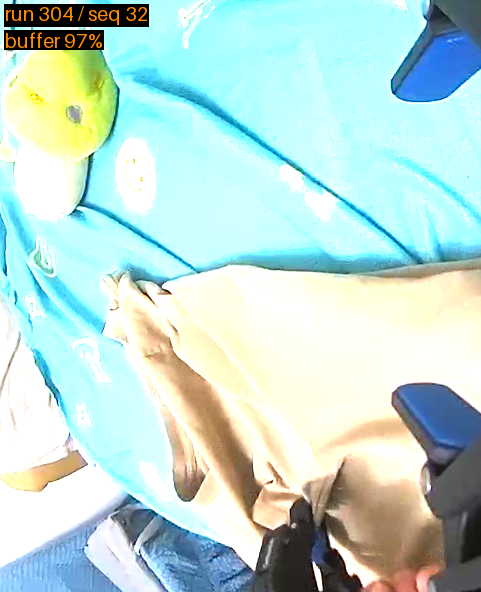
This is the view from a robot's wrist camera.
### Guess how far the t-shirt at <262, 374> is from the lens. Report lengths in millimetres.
The t-shirt at <262, 374> sits about 358mm away.

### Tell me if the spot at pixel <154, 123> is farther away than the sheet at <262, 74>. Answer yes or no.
yes

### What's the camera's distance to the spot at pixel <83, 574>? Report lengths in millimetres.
It's roughly 1185mm from the lens.

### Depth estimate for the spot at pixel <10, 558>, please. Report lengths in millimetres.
Estimated at 1127mm.

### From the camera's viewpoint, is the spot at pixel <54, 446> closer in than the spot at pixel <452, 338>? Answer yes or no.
no

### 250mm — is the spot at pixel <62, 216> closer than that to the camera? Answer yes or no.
no

